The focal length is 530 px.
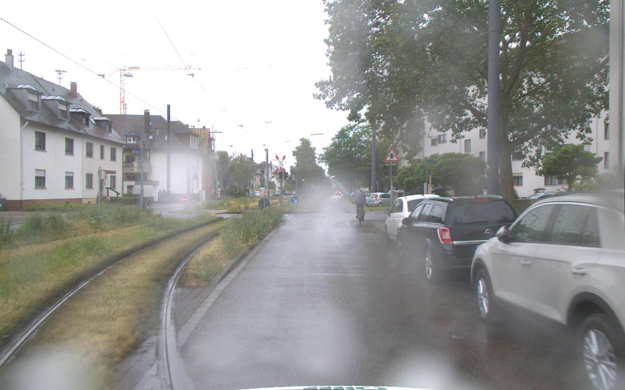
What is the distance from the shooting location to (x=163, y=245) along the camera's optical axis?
46.5 feet

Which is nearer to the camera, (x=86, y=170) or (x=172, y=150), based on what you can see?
(x=86, y=170)

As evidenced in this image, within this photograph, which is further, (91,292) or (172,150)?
(172,150)

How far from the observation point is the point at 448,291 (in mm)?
8623

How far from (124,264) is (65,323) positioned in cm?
485

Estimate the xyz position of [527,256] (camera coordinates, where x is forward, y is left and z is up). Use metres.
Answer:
(5.39, -2.15, -0.64)

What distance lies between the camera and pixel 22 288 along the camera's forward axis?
310 inches

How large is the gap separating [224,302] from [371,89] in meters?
23.1

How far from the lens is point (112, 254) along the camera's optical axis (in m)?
12.0

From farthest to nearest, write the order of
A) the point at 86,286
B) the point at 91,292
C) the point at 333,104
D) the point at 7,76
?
the point at 7,76 → the point at 333,104 → the point at 86,286 → the point at 91,292

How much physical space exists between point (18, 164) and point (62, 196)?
6.46 m

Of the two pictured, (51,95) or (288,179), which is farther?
(51,95)

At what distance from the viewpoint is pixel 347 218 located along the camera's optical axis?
2586 centimetres

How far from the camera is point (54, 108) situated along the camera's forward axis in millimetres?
44211

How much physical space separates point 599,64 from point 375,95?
1120 cm

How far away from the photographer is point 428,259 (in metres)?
9.83

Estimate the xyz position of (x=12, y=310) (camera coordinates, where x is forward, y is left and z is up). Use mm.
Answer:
(6347, 3689, -1369)

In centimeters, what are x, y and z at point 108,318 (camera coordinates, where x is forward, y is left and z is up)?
(622, 248, -143)

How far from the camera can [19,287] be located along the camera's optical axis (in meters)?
7.58

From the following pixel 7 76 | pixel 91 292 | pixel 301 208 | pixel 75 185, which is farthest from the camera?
pixel 75 185

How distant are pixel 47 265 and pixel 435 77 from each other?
17.4 m

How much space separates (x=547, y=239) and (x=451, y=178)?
43.9m

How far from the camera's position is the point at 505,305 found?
6.10 metres
